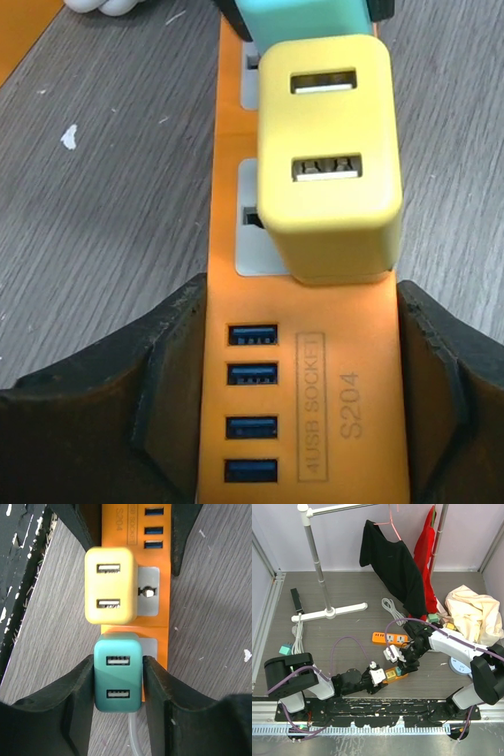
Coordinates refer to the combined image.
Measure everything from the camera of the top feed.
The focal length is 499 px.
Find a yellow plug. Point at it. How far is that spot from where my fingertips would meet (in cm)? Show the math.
Where the fingertips would meet: pixel (303, 291), depth ≈ 14.9 cm
Yellow plug: pixel (329, 159), depth ≈ 9.0 cm
Ahead = object depth - fingertip depth = 9.0 - 14.9 = -5.9 cm
Right of the fingertips ≈ 0.6 cm
Down from the fingertips ≈ -3.1 cm
Total distance = sqrt(ahead^2 + right^2 + down^2) = sqrt((-5.9)^2 + 0.6^2 + (-3.1)^2) = 6.7 cm
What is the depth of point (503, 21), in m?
0.184
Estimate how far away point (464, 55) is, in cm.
18.1
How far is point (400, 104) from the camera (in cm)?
17.8
